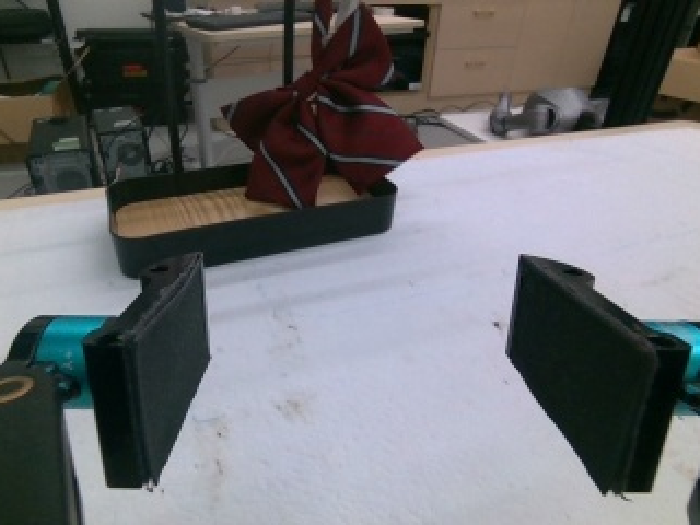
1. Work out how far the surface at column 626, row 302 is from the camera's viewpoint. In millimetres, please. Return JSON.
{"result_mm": 302}
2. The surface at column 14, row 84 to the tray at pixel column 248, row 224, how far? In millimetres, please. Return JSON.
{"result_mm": 2621}
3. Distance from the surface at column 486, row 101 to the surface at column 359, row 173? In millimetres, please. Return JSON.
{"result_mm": 3452}
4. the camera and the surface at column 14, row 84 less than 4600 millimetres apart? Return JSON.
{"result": true}
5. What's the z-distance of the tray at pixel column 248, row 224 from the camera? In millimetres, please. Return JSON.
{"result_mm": 298}
